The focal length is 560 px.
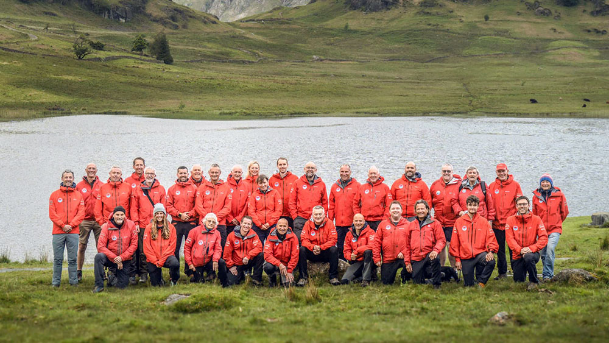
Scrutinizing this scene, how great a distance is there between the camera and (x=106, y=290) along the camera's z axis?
505 inches

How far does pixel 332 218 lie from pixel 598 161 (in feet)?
112

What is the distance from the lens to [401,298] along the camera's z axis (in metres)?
11.9

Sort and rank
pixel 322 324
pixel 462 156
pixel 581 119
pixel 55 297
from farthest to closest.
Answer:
pixel 581 119 > pixel 462 156 > pixel 55 297 > pixel 322 324

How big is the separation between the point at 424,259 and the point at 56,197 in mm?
8818

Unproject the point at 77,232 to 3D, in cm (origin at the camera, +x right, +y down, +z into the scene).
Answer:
(-549, 147, 1360)

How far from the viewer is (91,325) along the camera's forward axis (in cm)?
947

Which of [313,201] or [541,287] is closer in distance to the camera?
[541,287]

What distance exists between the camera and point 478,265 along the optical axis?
13.0 metres

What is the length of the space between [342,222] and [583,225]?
12.1 m

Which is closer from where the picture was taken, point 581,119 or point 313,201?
point 313,201

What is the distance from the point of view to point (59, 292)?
40.5ft

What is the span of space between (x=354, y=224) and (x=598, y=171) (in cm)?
3103

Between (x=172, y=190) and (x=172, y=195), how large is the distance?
5.2 inches

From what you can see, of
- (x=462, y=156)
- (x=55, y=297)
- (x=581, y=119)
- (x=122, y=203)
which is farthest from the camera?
(x=581, y=119)

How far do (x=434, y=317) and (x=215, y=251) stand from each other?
5440 millimetres

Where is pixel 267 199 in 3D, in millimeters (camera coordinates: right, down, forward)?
(-995, 744, 14961)

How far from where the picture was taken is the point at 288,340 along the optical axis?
8.74 metres

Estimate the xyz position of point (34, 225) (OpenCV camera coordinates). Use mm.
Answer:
(-11545, 2317, 24078)

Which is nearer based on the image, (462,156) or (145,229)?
(145,229)

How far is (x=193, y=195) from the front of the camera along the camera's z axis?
50.1 ft

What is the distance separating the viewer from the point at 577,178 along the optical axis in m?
35.8

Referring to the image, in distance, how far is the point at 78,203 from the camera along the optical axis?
13.6 metres
